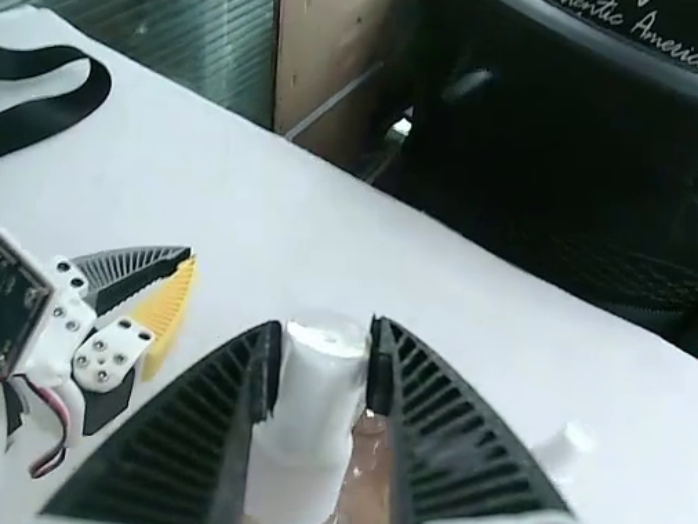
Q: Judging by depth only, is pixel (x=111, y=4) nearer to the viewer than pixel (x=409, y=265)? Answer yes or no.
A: No
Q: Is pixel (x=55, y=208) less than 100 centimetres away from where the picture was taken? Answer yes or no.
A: Yes
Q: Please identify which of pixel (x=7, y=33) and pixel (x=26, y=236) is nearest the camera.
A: Pixel (x=26, y=236)
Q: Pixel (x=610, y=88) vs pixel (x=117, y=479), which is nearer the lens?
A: Pixel (x=117, y=479)
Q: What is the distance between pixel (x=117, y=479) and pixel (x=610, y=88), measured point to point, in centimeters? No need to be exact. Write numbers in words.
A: Fifty-six centimetres
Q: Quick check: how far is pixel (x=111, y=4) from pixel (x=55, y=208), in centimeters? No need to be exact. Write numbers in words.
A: Fifty-two centimetres
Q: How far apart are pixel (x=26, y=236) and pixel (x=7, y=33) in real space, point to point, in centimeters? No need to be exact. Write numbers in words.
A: Thirty-eight centimetres
